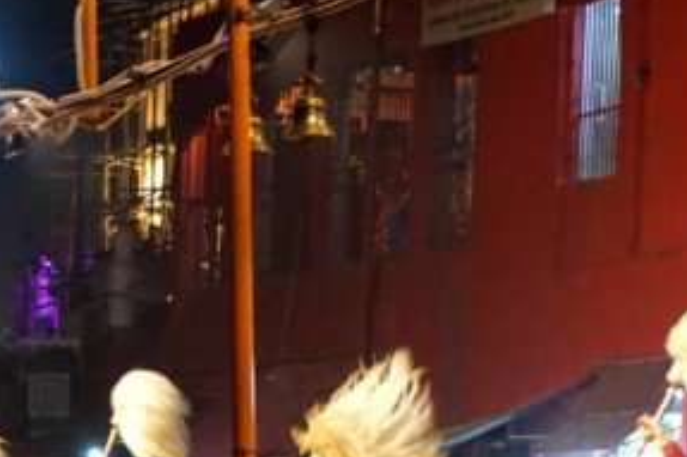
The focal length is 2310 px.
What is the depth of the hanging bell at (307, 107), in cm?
946.9
